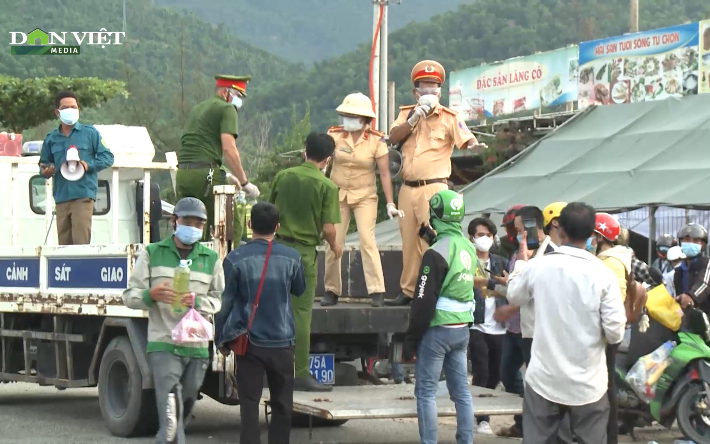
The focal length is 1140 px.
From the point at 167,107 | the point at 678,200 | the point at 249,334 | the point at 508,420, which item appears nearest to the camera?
the point at 249,334

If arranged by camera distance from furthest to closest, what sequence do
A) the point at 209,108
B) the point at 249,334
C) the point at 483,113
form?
1. the point at 483,113
2. the point at 209,108
3. the point at 249,334

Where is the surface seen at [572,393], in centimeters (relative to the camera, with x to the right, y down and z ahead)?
(119, 93, 620)

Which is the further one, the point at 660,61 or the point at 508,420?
the point at 660,61

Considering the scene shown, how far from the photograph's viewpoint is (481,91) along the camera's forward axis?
32.3 meters

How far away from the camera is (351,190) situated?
9.84 metres

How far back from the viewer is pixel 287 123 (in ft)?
197

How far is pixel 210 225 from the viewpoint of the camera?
9.16 metres

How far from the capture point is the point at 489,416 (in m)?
10.7

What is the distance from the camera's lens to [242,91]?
943 cm

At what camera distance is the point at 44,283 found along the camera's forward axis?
1001 centimetres

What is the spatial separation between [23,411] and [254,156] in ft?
108

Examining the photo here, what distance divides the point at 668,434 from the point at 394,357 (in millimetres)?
2820

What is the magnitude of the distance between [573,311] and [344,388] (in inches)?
134

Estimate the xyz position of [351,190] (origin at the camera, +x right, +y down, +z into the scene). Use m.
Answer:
(-0.03, -0.28, 9.84)

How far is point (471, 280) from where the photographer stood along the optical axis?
802cm

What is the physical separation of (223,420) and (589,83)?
19.2 metres

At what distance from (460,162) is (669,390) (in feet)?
64.0

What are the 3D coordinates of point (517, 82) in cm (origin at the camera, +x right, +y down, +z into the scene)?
(437, -376, 3069)

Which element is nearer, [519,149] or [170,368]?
[170,368]

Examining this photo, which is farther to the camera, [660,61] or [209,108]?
[660,61]

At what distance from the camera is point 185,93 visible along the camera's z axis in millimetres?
43719

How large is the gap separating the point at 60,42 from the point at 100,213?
23318 mm
